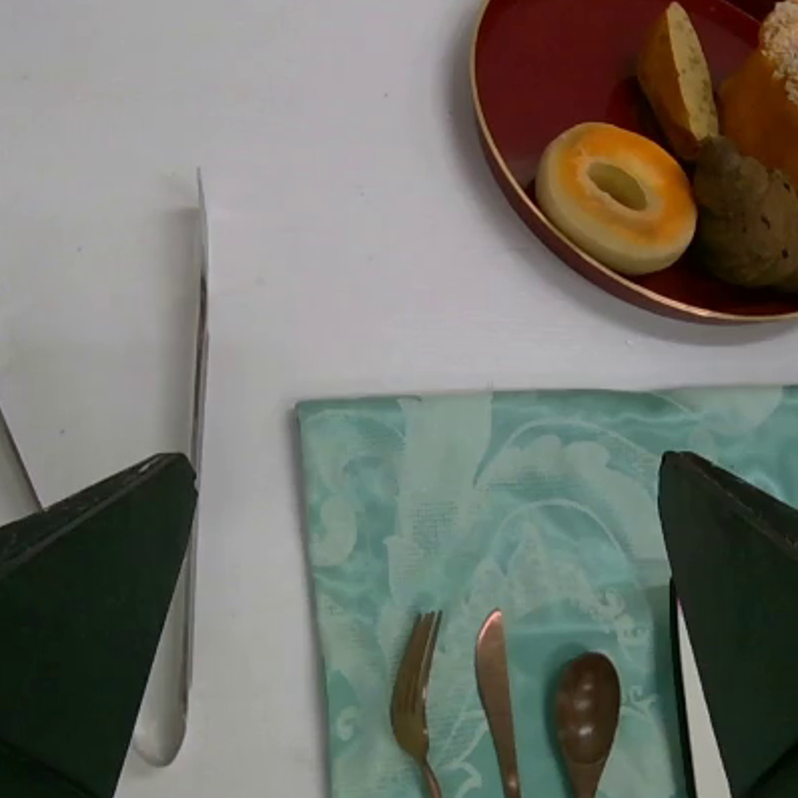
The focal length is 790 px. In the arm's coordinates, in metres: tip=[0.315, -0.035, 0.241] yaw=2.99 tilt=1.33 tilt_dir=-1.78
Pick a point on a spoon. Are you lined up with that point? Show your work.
Spoon: pixel (586, 712)
Where the gripper would land if lowered vertically: (324, 626)
Gap right in the picture ≈ 0.119 m
Gap up in the picture ≈ -0.035 m
Picture right, in the arm's axes = (cos(yaw), sin(yaw)) = (cos(2.99), sin(2.99)) = (-0.989, 0.151)
Picture up, in the arm's axes = (-sin(yaw), cos(yaw)) = (-0.151, -0.989)
Move = gap right * picture right + gap up * picture up = 0.119 * (-0.989, 0.151) + (-0.035) * (-0.151, -0.989) = (-0.112, 0.053) m
Goal = tip + move = (0.315, -0.035) + (-0.112, 0.053) = (0.203, 0.018) m
Distance to move = sqrt((-0.112)^2 + 0.053^2) = 0.124 m
Lined up (within 0.02 m)? 0.124 >= 0.02, so no
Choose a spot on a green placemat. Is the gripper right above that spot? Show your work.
Green placemat: pixel (474, 504)
Where the gripper would land if lowered vertically: (324, 626)
Gap right in the picture ≈ 0.069 m
Gap up in the picture ≈ 0.060 m
Picture right, in the arm's axes = (cos(yaw), sin(yaw)) = (cos(2.99), sin(2.99)) = (-0.989, 0.151)
Picture up, in the arm's axes = (-sin(yaw), cos(yaw)) = (-0.151, -0.989)
Move = gap right * picture right + gap up * picture up = 0.069 * (-0.989, 0.151) + 0.060 * (-0.151, -0.989) = (-0.077, -0.049) m
Goal = tip + move = (0.315, -0.035) + (-0.077, -0.049) = (0.238, -0.084) m
Distance to move = sqrt((-0.077)^2 + (-0.049)^2) = 0.091 m
Lined up (within 0.02 m)? 0.091 >= 0.02, so no
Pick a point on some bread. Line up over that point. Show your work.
Bread: pixel (674, 77)
Where the gripper would land if lowered vertically: (324, 626)
Gap right in the picture ≈ 0.187 m
Gap up in the picture ≈ 0.321 m
Picture right, in the arm's axes = (cos(yaw), sin(yaw)) = (cos(2.99), sin(2.99)) = (-0.989, 0.151)
Picture up, in the arm's axes = (-sin(yaw), cos(yaw)) = (-0.151, -0.989)
Move = gap right * picture right + gap up * picture up = 0.187 * (-0.989, 0.151) + 0.321 * (-0.151, -0.989) = (-0.233, -0.289) m
Goal = tip + move = (0.315, -0.035) + (-0.233, -0.289) = (0.082, -0.324) m
Distance to move = sqrt((-0.233)^2 + (-0.289)^2) = 0.371 m
Already lined up (within 0.02 m)? 0.371 >= 0.02, so no
